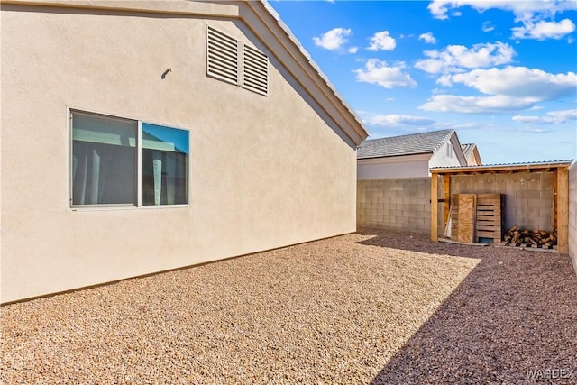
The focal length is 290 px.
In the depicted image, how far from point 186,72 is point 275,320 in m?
4.39

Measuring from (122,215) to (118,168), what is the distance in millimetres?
703

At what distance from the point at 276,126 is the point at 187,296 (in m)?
4.38

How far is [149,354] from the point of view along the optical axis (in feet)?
7.89

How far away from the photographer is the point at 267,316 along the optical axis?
10.6 feet

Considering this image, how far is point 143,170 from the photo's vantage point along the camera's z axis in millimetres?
4617

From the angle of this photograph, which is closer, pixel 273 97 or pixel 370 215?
pixel 273 97

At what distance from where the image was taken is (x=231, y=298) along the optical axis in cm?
375

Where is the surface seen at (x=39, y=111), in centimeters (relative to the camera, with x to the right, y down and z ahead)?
(-309, -100, 360)

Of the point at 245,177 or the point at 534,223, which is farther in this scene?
the point at 534,223

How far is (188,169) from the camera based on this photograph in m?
5.19

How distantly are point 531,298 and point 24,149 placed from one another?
6650mm

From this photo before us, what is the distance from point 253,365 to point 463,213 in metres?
7.79

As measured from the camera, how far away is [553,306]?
354 cm

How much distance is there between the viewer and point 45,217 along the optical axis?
3.64 m

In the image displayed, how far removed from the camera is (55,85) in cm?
374

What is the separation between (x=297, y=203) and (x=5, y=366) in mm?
5826

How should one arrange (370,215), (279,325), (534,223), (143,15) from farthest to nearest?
(370,215) → (534,223) → (143,15) → (279,325)

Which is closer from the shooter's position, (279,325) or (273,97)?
(279,325)

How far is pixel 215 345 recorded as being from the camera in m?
2.56

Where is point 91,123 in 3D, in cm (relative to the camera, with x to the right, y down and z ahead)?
(-278, -98, 409)

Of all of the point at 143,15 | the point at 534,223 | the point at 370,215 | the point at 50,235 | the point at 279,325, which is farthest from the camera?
the point at 370,215

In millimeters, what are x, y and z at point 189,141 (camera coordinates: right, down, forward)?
(-1768, -920, 5203)
